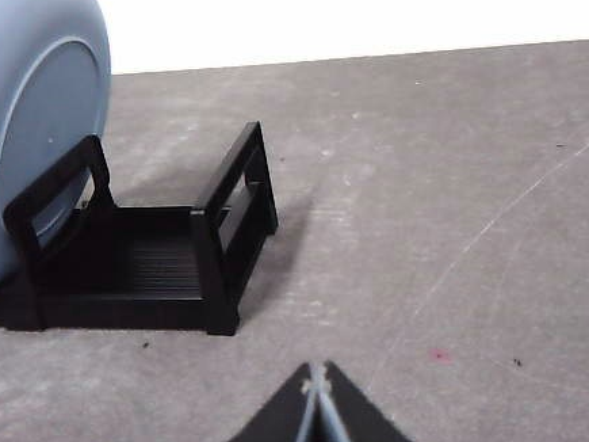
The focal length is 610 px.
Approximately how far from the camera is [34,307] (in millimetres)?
353

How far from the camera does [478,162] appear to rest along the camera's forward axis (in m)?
0.47

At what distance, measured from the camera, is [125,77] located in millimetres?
795

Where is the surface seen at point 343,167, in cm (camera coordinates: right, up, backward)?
(4.0, 4.3, -49.6)

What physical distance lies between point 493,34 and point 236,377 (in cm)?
57.7

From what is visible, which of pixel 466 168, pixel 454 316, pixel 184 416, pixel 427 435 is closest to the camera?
pixel 427 435

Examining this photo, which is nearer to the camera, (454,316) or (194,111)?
(454,316)

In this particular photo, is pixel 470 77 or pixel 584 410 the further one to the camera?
pixel 470 77

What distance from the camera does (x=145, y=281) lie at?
1.252 ft

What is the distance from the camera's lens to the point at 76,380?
1.043 feet

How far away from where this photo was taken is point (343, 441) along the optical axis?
92 millimetres

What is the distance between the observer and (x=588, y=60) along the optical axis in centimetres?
63.5

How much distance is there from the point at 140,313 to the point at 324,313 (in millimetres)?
104

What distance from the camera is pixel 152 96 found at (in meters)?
0.72

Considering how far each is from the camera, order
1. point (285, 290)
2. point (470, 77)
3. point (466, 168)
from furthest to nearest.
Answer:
point (470, 77) → point (466, 168) → point (285, 290)

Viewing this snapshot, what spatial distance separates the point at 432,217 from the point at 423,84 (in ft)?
0.89

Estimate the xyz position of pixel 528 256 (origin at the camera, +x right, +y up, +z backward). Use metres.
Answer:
(0.138, -0.021, -0.355)

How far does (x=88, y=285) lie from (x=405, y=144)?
11.05 inches

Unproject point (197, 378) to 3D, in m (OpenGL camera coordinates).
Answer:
(-0.049, -0.080, -0.306)

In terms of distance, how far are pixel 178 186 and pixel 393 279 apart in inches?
8.87

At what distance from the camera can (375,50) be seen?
758mm

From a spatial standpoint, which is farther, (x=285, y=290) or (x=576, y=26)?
(x=576, y=26)

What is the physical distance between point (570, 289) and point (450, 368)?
0.09m
